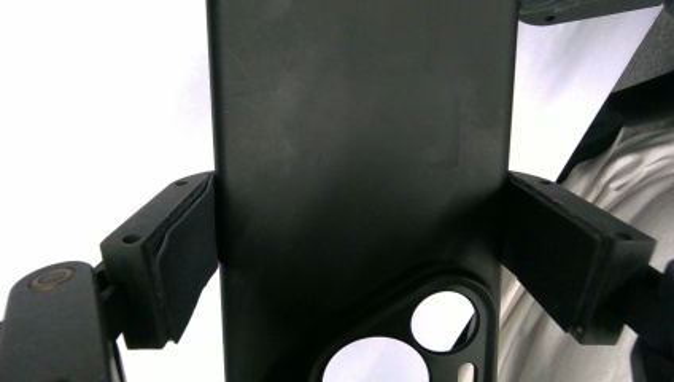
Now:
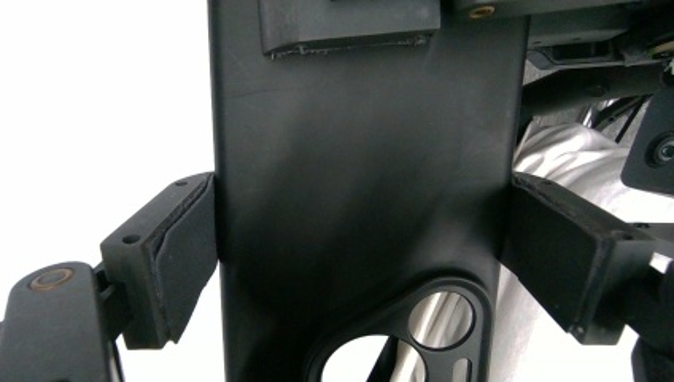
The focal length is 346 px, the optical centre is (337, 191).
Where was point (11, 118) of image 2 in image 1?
[178, 66]
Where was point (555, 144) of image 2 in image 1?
[656, 146]
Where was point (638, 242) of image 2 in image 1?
on the gripper
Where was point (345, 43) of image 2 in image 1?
moved
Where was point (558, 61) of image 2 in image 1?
moved
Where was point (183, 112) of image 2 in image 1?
hidden
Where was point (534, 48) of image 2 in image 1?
moved
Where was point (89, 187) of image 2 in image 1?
hidden
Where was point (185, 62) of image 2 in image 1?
hidden
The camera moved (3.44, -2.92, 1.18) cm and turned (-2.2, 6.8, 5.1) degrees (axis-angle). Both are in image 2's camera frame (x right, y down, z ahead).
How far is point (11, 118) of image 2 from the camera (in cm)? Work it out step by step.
In image 1: (178, 66)
Lens distortion: small
Without the rotation = (178, 66) rotated by (2.2, -6.8, -5.1) degrees = (110, 60)
Disparity in x = 110 - 11 = 99 px
Pixels from centre = 110 - 337 = -227 px
Depth = (focal length · move right - pixels from centre · move ahead) / disparity = (346 · 3.44 - (-227) · 1.18) / 99 = (1190.24 - (-267.86)) / 99 = 1458.1 / 99 = 14.7 cm
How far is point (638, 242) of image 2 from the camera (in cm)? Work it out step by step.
In image 1: it moves with the camera, so can't triangulate
Estimated depth ≈ 6.0 cm
